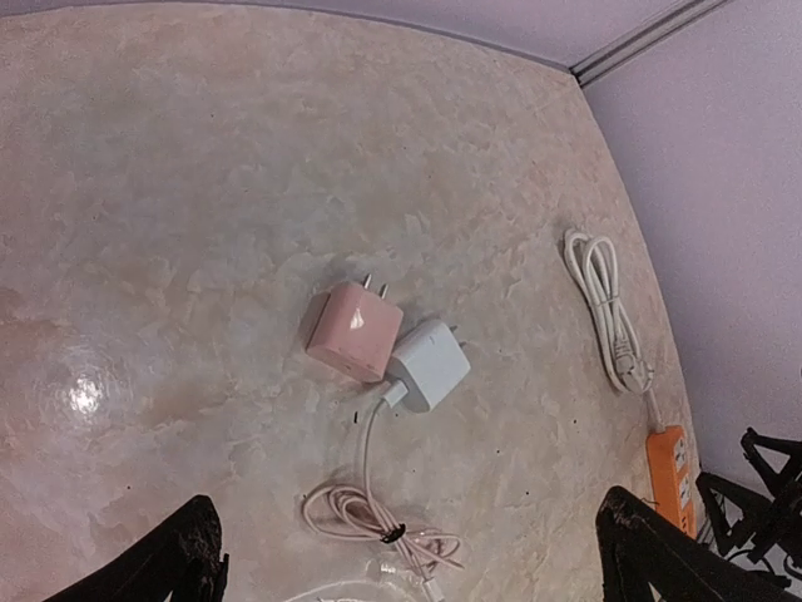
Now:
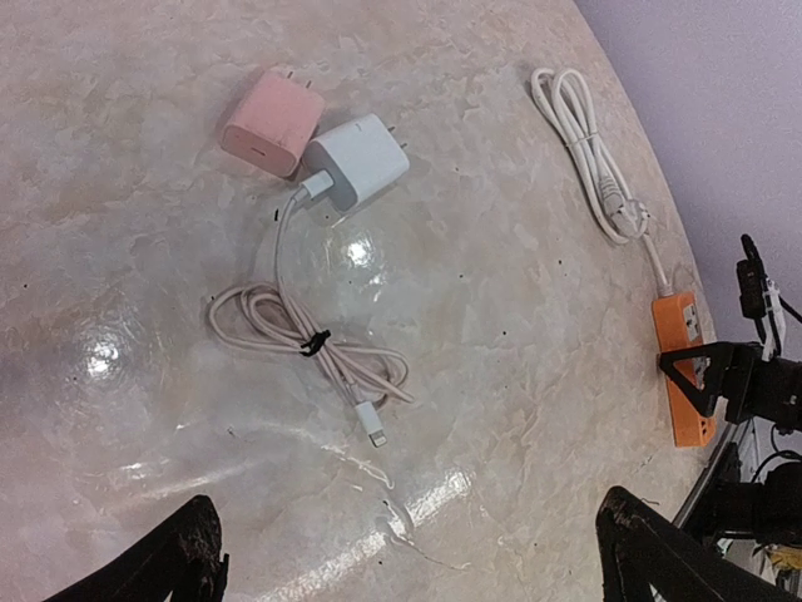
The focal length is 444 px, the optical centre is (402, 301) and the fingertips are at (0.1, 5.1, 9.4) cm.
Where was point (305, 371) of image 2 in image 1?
[378, 547]
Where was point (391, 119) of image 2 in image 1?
[450, 307]
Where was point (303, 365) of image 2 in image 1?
[379, 544]
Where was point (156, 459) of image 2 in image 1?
out of view
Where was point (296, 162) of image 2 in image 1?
[379, 378]
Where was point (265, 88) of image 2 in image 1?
[352, 304]
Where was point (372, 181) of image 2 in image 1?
[441, 390]
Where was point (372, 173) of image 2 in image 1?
[443, 385]
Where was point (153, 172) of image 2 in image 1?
[244, 378]
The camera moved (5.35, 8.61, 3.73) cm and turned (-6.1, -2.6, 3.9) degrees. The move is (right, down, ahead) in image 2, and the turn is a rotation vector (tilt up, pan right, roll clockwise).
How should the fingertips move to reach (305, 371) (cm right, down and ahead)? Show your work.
Same point in image 1: (378, 547)
Lens distortion: too large to triangulate
Estimated depth ≈ 21.4 cm
Right of the camera = (x - centre x) · depth / focal length = (305 - 402) · 21.4 / 444 = -4.7 cm
Down from the camera = (y - centre y) · depth / focal length = (371 - 301) · 21.4 / 444 = 3.4 cm
From the fingertips = (right, down, depth) - fingertips = (-4.7, 3.4, 21.4) - (0.1, 5.1, 9.4) = (-4.8, -1.7, 12.0) cm
Between the fingers? no
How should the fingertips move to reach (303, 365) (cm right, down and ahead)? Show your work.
Same point in image 1: (379, 544)
Lens distortion: too large to triangulate
Estimated depth ≈ 21.5 cm
Right of the camera = (x - centre x) · depth / focal length = (303 - 402) · 21.5 / 444 = -4.8 cm
Down from the camera = (y - centre y) · depth / focal length = (365 - 301) · 21.5 / 444 = 3.1 cm
From the fingertips = (right, down, depth) - fingertips = (-4.8, 3.1, 21.5) - (0.1, 5.1, 9.4) = (-4.9, -2.0, 12.1) cm
Between the fingers? no
